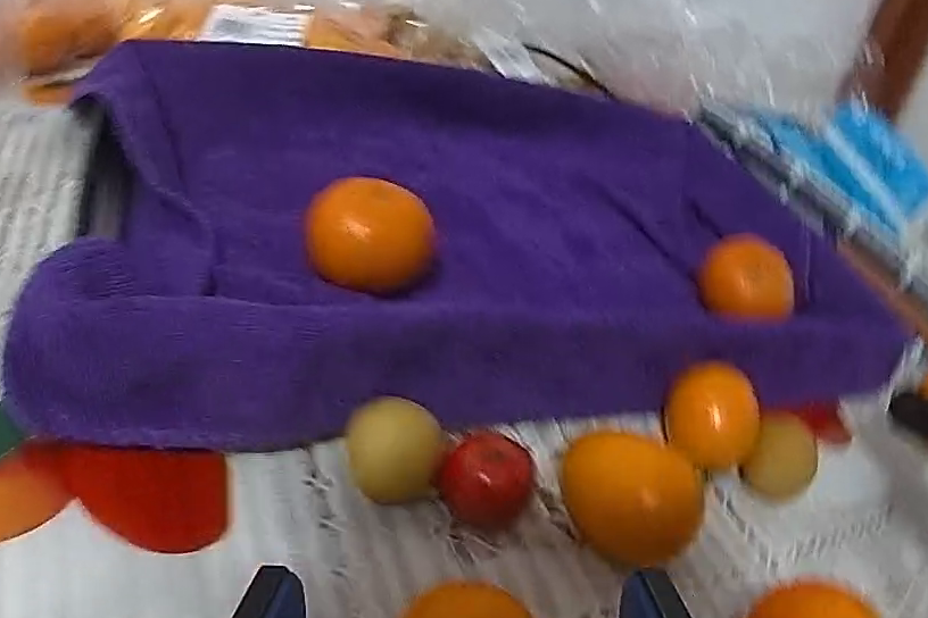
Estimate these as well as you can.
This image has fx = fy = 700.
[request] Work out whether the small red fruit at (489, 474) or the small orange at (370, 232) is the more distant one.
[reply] small orange
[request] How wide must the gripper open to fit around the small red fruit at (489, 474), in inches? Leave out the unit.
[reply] 0.9
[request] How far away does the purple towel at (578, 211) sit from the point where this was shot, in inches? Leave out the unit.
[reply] 12.4
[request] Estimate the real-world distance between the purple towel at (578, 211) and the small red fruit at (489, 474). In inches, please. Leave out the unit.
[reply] 7.4
